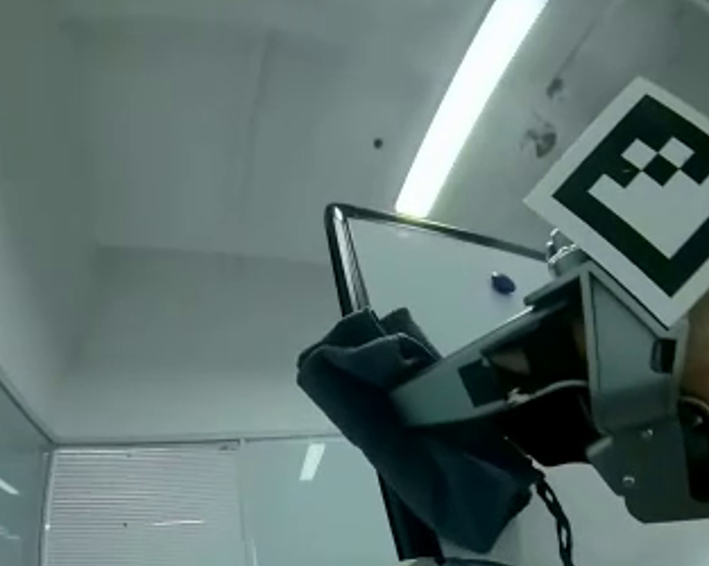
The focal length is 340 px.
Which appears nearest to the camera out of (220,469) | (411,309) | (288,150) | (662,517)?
(662,517)

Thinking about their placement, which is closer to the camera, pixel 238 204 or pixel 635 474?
pixel 635 474

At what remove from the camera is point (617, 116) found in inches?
4.52

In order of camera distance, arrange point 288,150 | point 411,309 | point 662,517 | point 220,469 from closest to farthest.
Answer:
point 662,517
point 411,309
point 220,469
point 288,150

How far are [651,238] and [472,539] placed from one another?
151mm

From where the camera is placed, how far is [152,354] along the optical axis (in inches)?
87.70

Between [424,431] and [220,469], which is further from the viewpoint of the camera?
[220,469]

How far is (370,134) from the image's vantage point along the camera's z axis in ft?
7.60

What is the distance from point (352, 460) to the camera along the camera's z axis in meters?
2.05

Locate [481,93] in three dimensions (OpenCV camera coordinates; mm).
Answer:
(482, -823, 1383)

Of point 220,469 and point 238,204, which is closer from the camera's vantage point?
point 220,469

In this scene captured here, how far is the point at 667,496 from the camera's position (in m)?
0.08

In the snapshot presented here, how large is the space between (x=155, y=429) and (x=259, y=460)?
2.199 ft

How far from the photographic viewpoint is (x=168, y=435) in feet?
6.15

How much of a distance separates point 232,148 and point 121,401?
1.68 metres

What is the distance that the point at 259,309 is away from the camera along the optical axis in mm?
2725

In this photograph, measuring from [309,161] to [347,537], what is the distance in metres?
2.39

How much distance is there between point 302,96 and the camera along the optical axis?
209.8 cm

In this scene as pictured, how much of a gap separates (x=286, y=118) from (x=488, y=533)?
7.861 ft

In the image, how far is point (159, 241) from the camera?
255.6cm

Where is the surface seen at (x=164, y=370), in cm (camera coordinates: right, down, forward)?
(-127.3, 49.9, 216.9)

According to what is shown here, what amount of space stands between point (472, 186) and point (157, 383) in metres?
2.57

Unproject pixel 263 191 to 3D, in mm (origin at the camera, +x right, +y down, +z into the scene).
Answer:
(-617, -633, 2469)
